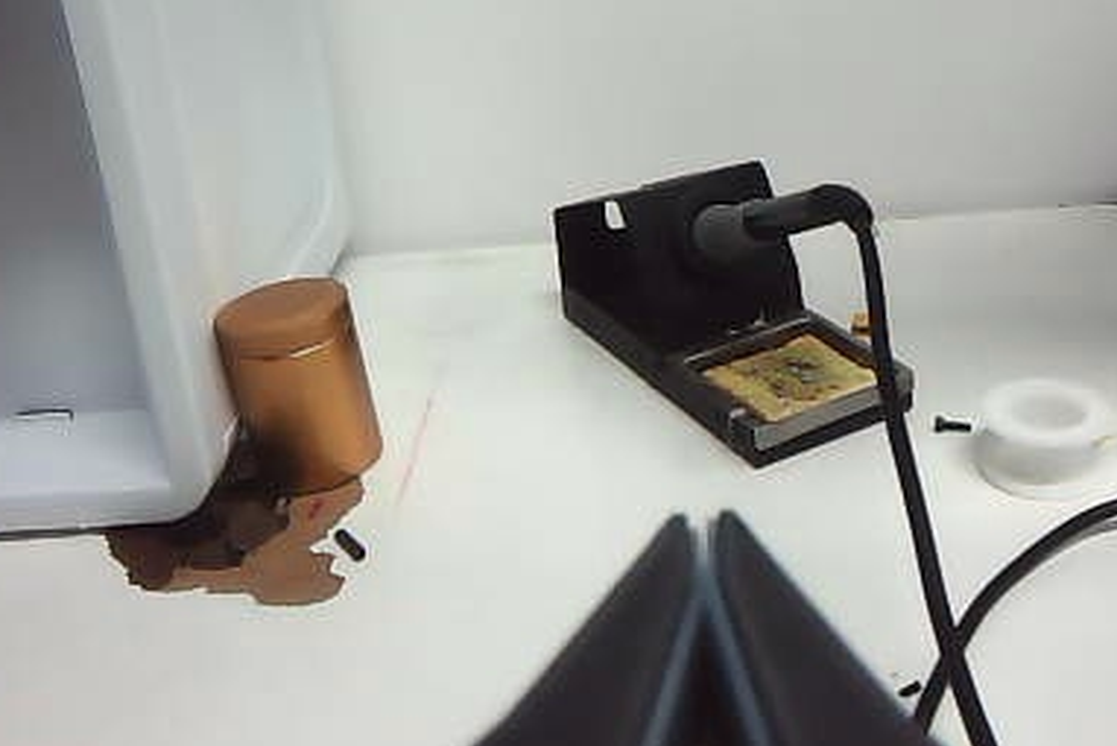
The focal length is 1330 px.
how wide is the tape roll seen at 1042,422, more than 8.5 cm? Return a boolean.

false

Depth reading at the tape roll seen at 1042,422? Tell me briefly.

Close to 48.6 cm.

